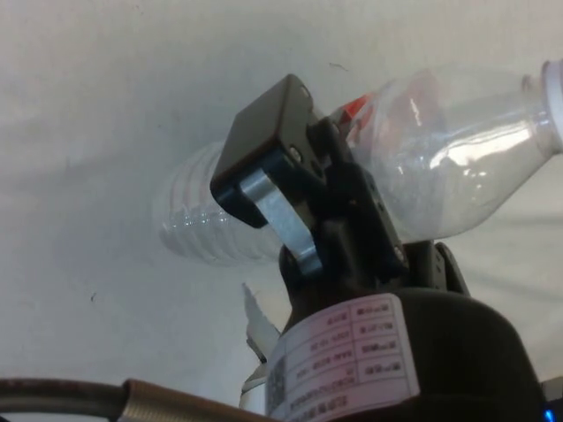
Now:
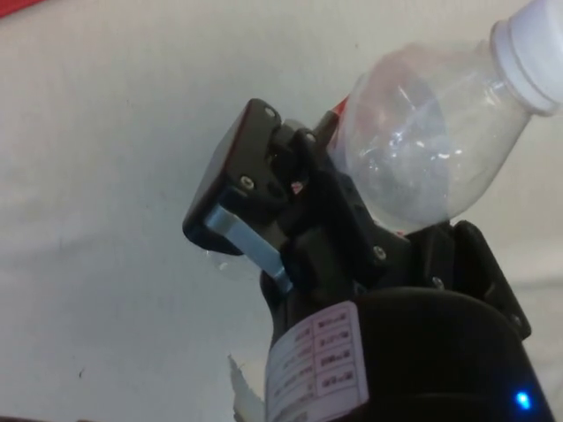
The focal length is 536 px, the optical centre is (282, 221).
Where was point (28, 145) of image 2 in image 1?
[25, 56]
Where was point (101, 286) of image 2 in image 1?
[110, 211]
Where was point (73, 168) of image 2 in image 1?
[76, 83]
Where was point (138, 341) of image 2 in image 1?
[150, 267]
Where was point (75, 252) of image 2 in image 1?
[82, 175]
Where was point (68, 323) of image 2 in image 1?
[77, 248]
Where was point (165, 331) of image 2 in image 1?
[178, 258]
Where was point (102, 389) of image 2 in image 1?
[115, 313]
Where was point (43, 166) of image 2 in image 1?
[43, 80]
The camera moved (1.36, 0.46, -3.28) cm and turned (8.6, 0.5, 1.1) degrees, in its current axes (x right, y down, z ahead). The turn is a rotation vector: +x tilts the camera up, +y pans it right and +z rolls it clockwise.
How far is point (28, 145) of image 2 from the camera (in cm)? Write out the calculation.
In image 1: (25, 56)
Lens distortion: small
Corrected for the turn = (25, 56) rotated by (-8.6, -0.5, -1.1) degrees = (26, 145)
Disparity in x = 26 - 28 = -2 px, too small to triangulate
Depth: about 41.3 cm
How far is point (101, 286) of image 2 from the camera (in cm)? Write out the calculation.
In image 1: (110, 211)
Lens distortion: small
Corrected for the turn = (110, 211) rotated by (-8.6, -0.5, -1.1) degrees = (104, 295)
Disparity in y = 295 - 286 = 9 px, too small to triangulate
Depth: about 50.3 cm
